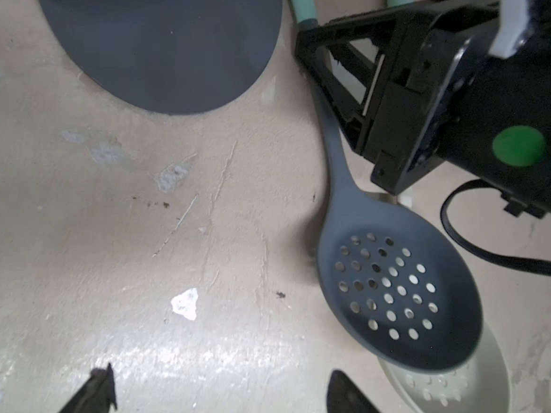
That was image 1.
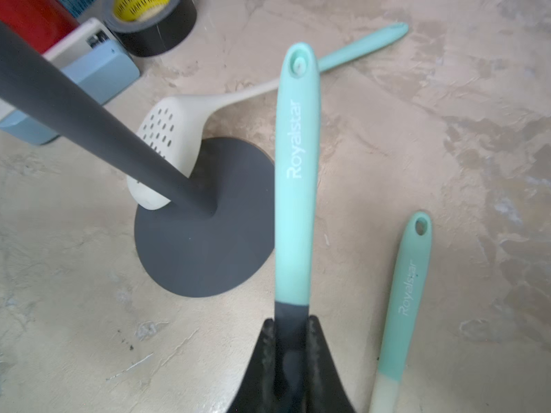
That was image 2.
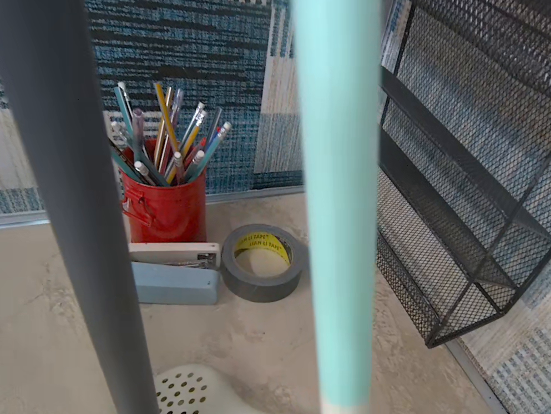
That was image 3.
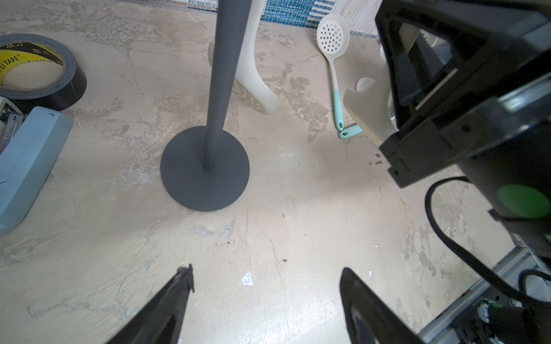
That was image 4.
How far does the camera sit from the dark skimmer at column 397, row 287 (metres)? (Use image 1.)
It's 0.219 metres away.
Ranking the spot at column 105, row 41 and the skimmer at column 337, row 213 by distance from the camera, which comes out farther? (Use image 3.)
The spot at column 105, row 41 is more distant.
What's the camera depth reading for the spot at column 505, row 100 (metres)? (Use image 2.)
Roughly 0.196 metres from the viewpoint.
